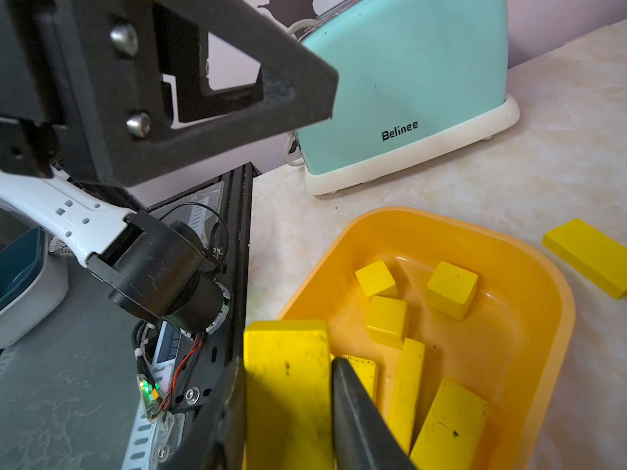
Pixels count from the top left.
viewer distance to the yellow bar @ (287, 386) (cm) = 8.5
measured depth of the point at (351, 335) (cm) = 26.4
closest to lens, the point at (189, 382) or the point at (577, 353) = point at (577, 353)
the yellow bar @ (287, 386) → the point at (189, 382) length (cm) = 25.6
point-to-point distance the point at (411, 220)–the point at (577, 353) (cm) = 14.1
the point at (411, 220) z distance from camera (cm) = 25.5
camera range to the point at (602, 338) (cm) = 21.3
